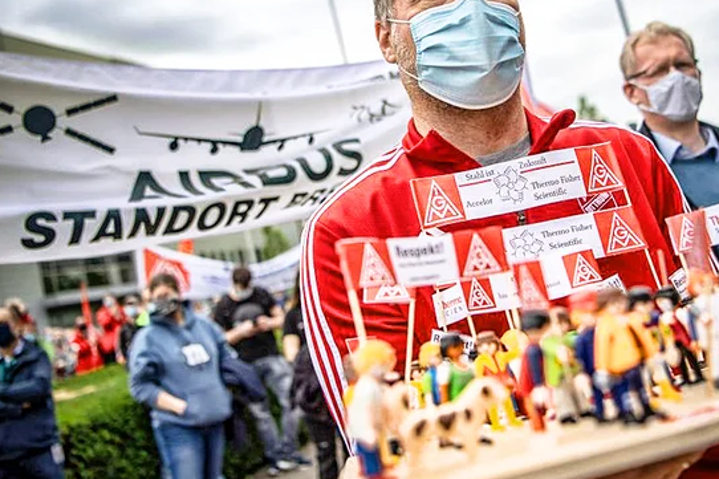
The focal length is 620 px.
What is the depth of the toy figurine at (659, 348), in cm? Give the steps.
Edge pixels: (641, 287), (672, 400)
Actual span: about 7.5 cm
Span in the image = sqrt((672 - 641)^2 + (400 - 287)^2) = 117 px
Distance from the camera = focal length * actual span / span in the image = 620 * 7.5 / 117 = 39.7 cm
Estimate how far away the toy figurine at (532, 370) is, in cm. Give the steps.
Edge pixels: (535, 309), (532, 430)
Actual span: about 7.7 cm
Span in the image = sqrt((535 - 532)^2 + (430 - 309)^2) = 121 px
Distance from the camera = focal length * actual span / span in the image = 620 * 7.7 / 121 = 39.5 cm
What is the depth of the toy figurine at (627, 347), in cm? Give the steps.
Edge pixels: (620, 289), (625, 423)
Actual span: about 8.0 cm
Span in the image = sqrt((625 - 620)^2 + (423 - 289)^2) = 134 px
Distance from the camera = focal length * actual span / span in the image = 620 * 8.0 / 134 = 37.0 cm
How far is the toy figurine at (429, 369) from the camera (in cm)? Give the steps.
Edge pixels: (432, 341), (429, 404)
Actual span: about 4.3 cm
Span in the image = sqrt((432 - 429)^2 + (404 - 341)^2) = 63 px
Distance from the camera = focal length * actual span / span in the image = 620 * 4.3 / 63 = 42.3 cm
